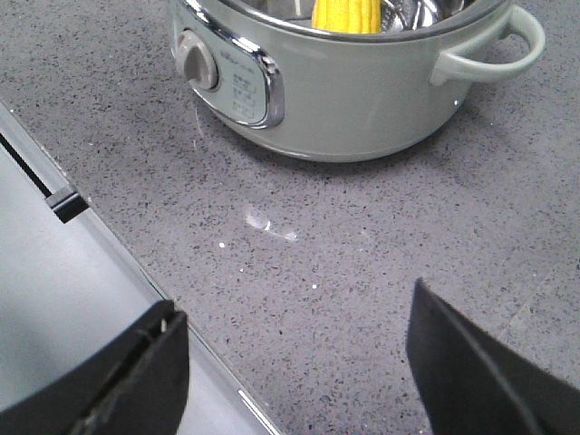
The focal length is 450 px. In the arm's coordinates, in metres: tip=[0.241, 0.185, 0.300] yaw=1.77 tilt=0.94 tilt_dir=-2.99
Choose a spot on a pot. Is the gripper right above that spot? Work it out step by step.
Pot: pixel (362, 91)
Going straight down, the gripper lands at: (281, 427)
Error right in the image ≈ 0.047 m
Error up in the image ≈ 0.172 m
Image right, in the arm's axes = (cos(yaw), sin(yaw)) = (cos(1.77), sin(1.77)) = (-0.198, 0.980)
Image up, in the arm's axes = (-sin(yaw), cos(yaw)) = (-0.980, -0.198)
Move = error right × image right + error up × image up = 0.047 × (-0.198, 0.980) + 0.172 × (-0.980, -0.198) = (-0.178, 0.012) m
New position = tip + move = (0.241, 0.185) + (-0.178, 0.012) = (0.063, 0.197) m
Distance to move = √((-0.178)² + 0.012²) = 0.178 m
Lined up (within 0.02 m)? 0.178 ≥ 0.02, so no
